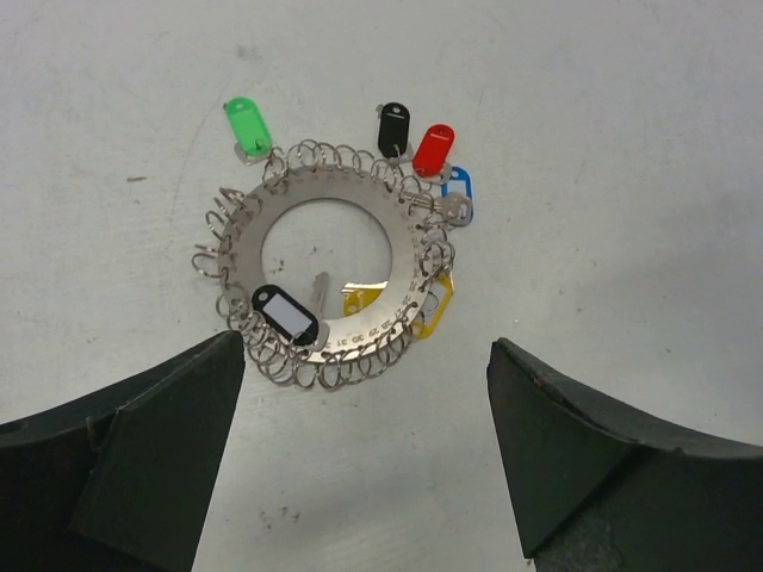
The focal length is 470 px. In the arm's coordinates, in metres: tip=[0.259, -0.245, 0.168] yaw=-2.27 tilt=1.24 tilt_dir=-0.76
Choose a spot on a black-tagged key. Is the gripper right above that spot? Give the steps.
Black-tagged key: at (287, 316)
Where the gripper would land: (329, 401)
Offset right in the picture ≈ -0.029 m
Offset up in the picture ≈ 0.050 m
Picture right, in the arm's axes = (cos(yaw), sin(yaw)) = (cos(-2.27), sin(-2.27)) = (-0.644, -0.765)
Picture up, in the arm's axes = (-sin(yaw), cos(yaw)) = (0.765, -0.644)
Move = offset right * picture right + offset up * picture up = -0.029 * (-0.644, -0.765) + 0.050 * (0.765, -0.644) = (0.057, -0.010) m
Target = tip + move = (0.259, -0.245) + (0.057, -0.010) = (0.316, -0.255) m
Distance to move = sqrt(0.057^2 + (-0.010)^2) = 0.058 m
Lined up (within 0.02 m)? 0.058 >= 0.02, so no
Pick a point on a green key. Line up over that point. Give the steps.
Green key: at (250, 130)
Where the gripper would land: (329, 401)
Offset right in the picture ≈ -0.065 m
Offset up in the picture ≈ 0.181 m
Picture right, in the arm's axes = (cos(yaw), sin(yaw)) = (cos(-2.27), sin(-2.27)) = (-0.644, -0.765)
Picture up, in the arm's axes = (-sin(yaw), cos(yaw)) = (0.765, -0.644)
Move = offset right * picture right + offset up * picture up = -0.065 * (-0.644, -0.765) + 0.181 * (0.765, -0.644) = (0.180, -0.067) m
Target = tip + move = (0.259, -0.245) + (0.180, -0.067) = (0.439, -0.312) m
Distance to move = sqrt(0.180^2 + (-0.067)^2) = 0.192 m
Lined up already (within 0.02 m)? 0.192 >= 0.02, so no
